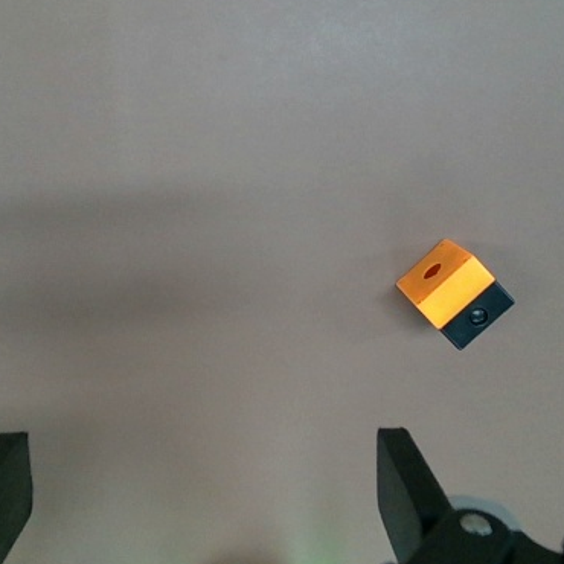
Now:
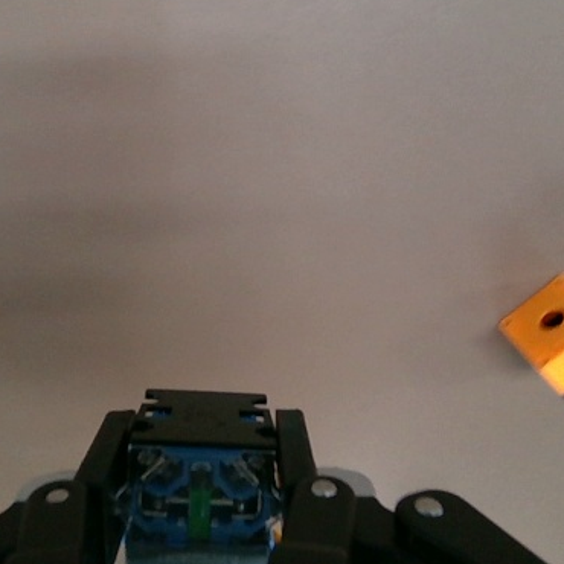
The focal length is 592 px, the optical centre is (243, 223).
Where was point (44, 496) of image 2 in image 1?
on the gripper
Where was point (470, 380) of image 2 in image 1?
[376, 337]
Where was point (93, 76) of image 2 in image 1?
[56, 70]
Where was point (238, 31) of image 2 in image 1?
[167, 35]
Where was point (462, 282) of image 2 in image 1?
[361, 245]
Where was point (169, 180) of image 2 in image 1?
[115, 154]
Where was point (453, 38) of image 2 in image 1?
[335, 41]
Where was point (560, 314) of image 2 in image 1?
[438, 266]
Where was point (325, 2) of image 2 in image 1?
[233, 13]
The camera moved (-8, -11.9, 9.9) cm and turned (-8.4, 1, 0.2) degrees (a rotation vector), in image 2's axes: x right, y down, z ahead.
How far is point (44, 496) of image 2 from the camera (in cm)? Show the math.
Same point in image 1: it moves with the camera, so can't triangulate
Depth by eye: about 11.4 cm
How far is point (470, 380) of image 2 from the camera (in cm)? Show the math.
Same point in image 1: (376, 337)
Lens distortion: small
Corrected for the turn = (376, 337) rotated by (8.4, -1, -0.2) degrees = (363, 248)
Parallax in y = 248 - 380 = -132 px
Pixels from centre = 248 - 223 = 25 px
Depth = (focal length * move down - pixels from centre * move ahead) / parallax = (592 * (-11.9) - 25 * 9.9) / (-132) = (-7044.8 - 247.5) / (-132) = -7292.3 / (-132) = 55.2 cm
